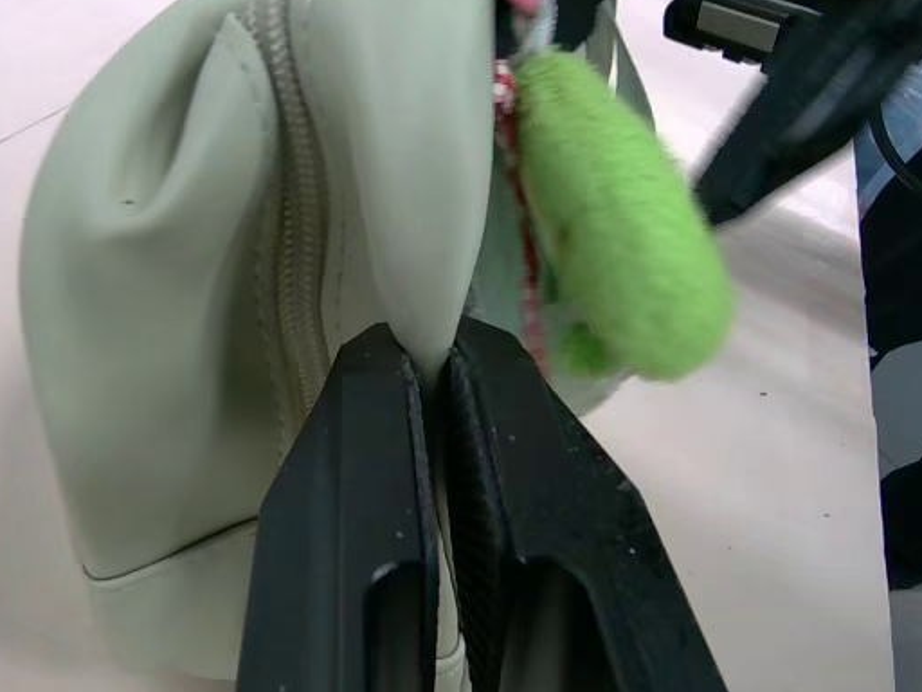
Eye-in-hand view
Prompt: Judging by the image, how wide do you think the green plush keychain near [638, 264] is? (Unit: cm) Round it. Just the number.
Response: 2

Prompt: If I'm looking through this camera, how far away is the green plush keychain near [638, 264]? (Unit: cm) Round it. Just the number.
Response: 9

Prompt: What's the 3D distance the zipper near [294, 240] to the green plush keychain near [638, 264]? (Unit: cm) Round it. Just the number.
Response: 5

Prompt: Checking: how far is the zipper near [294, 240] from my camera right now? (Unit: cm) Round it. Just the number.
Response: 10

